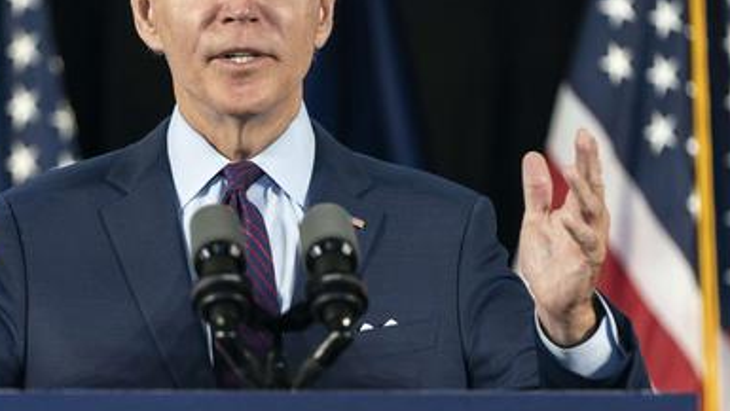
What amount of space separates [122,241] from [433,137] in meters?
5.81

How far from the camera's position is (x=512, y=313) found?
17.0 feet

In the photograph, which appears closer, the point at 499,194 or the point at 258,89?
the point at 258,89

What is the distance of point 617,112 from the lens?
9.98 meters

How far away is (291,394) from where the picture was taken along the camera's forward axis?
149 inches

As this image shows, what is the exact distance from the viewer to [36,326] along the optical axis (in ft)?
16.5

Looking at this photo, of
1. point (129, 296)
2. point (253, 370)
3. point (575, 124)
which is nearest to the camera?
point (253, 370)

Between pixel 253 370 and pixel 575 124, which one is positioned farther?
pixel 575 124

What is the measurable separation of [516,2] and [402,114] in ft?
3.02

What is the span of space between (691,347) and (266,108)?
14.6 feet

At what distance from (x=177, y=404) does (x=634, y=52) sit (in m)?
6.36

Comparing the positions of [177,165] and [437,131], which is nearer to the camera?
[177,165]

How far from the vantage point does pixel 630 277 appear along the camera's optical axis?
9.72m

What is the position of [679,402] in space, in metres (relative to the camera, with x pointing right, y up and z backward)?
(0.33, -0.21, -3.85)

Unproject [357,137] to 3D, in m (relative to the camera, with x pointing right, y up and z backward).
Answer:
(-0.02, 0.19, -10.35)

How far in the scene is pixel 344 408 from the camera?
383 cm

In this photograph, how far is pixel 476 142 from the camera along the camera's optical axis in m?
11.0

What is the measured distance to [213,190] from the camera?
5.37 metres

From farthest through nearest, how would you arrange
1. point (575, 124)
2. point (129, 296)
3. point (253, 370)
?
point (575, 124)
point (129, 296)
point (253, 370)

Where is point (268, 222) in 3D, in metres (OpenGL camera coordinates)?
(-0.14, -0.02, -5.28)

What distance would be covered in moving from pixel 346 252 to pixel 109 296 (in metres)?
1.04

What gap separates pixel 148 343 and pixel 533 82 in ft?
20.1

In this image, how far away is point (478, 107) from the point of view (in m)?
11.0
